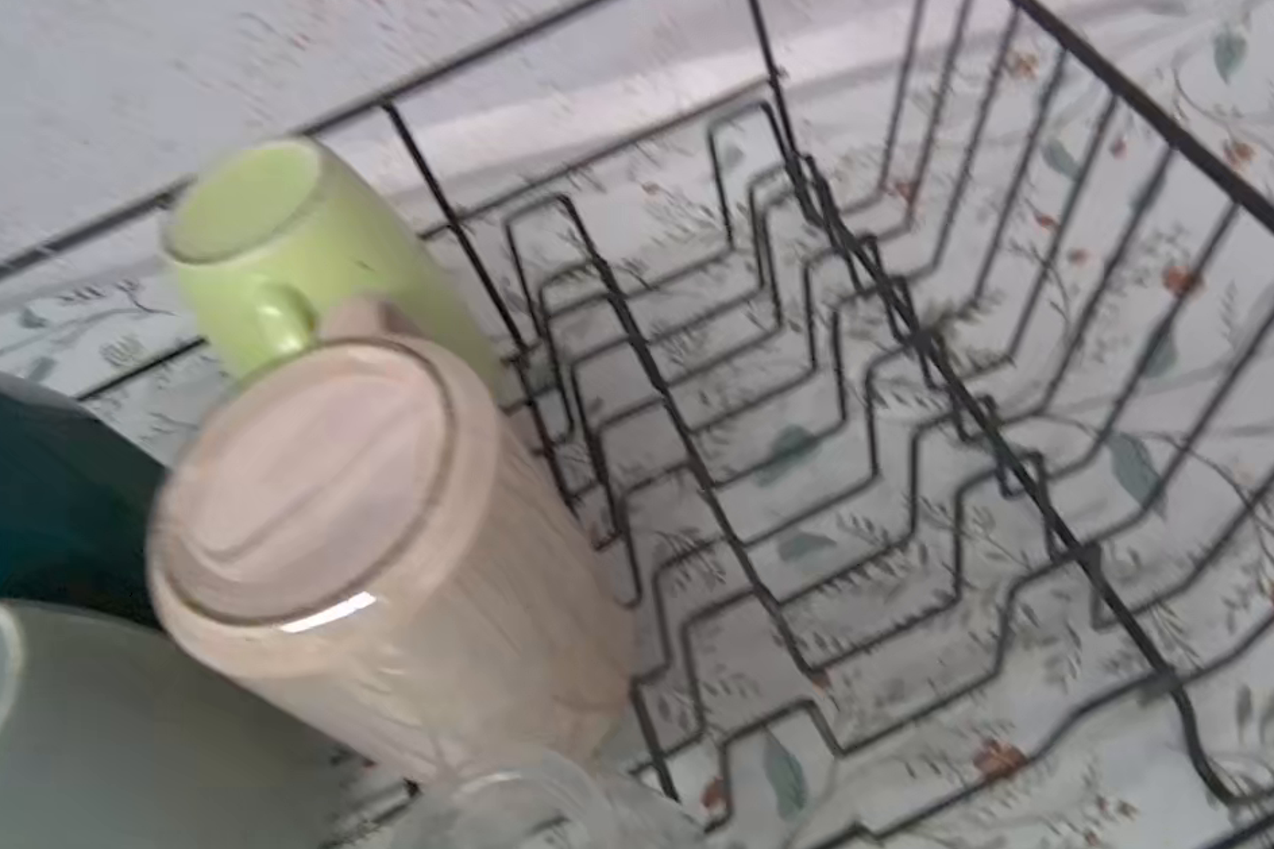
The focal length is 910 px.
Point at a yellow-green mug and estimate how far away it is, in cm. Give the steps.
Pixel: (286, 238)
Edge pixels: (224, 365), (418, 238)
Span in the image = √((418 - 224)² + (365 - 238)²) = 232 px
Physical span ≈ 7.1 cm
Depth = focal length · physical span / span in the image = 910 · 7.1 / 232 = 27.8 cm
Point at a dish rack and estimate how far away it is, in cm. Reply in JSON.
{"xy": [942, 385], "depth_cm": 36.2}
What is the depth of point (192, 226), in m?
0.28
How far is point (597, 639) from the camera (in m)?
0.26
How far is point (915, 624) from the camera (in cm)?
31.5
